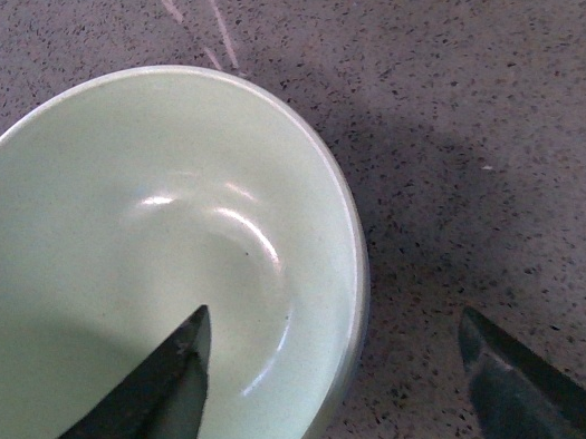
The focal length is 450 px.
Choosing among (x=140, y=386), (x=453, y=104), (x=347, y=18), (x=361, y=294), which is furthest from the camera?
(x=347, y=18)

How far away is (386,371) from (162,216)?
0.113 meters

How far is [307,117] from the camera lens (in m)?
0.204

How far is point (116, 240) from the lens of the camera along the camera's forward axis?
18.8cm

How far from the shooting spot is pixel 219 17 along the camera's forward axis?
0.746 feet

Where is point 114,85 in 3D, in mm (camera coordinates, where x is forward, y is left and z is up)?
(141, 57, 43)

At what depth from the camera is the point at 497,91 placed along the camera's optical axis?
187 mm

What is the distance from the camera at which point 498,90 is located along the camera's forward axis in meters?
0.188

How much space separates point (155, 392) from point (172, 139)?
0.115 m

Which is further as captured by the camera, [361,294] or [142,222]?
[142,222]

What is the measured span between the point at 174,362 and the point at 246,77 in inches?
6.55

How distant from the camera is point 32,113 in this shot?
0.464 ft

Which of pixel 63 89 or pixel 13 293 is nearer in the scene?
pixel 13 293

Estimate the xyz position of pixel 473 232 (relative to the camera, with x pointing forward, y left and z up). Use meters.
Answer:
(0.175, -0.071, -0.005)

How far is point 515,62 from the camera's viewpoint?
0.189m

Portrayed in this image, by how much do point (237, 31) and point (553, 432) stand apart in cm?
21.1

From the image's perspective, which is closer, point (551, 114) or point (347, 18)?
point (551, 114)

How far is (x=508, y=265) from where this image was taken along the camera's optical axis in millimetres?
170

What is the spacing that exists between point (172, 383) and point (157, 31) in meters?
0.209

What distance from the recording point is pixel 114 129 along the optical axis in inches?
6.21

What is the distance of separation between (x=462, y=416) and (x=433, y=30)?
0.163m

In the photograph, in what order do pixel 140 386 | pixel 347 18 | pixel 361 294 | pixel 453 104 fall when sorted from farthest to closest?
pixel 347 18
pixel 453 104
pixel 361 294
pixel 140 386

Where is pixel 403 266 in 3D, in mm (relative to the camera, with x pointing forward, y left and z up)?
(178, -44, -19)
